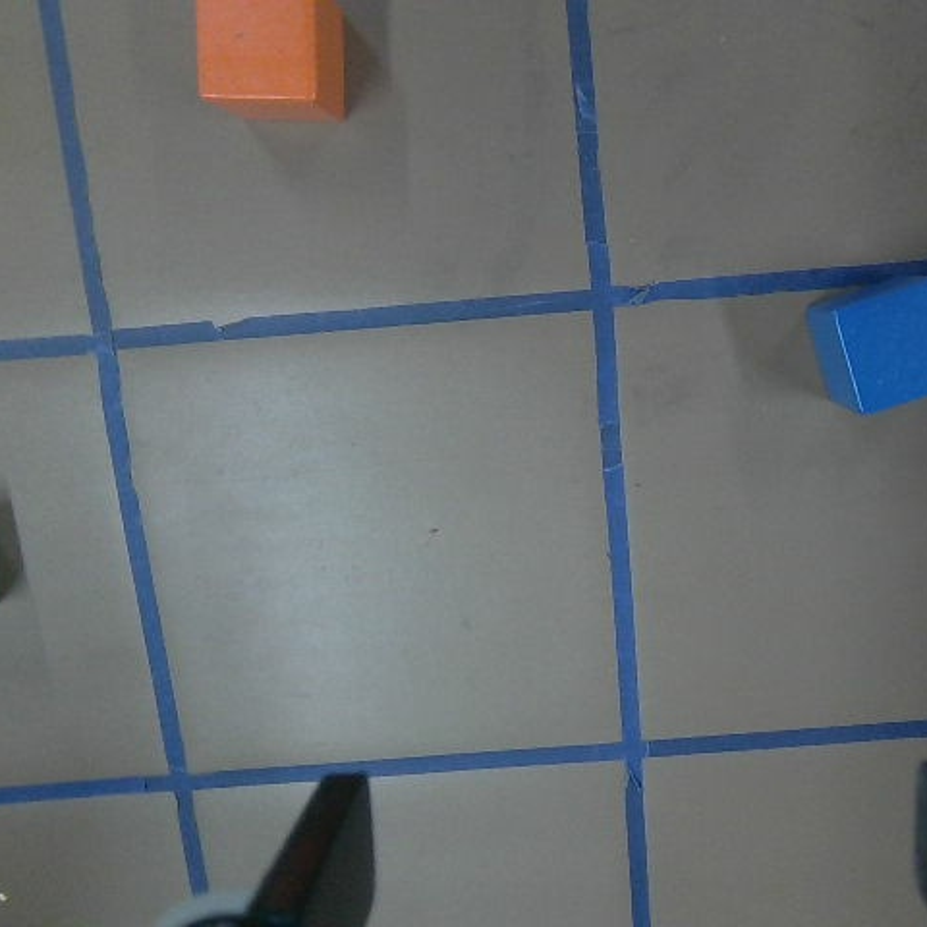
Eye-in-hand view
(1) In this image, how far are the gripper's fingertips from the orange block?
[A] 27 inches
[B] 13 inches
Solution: B
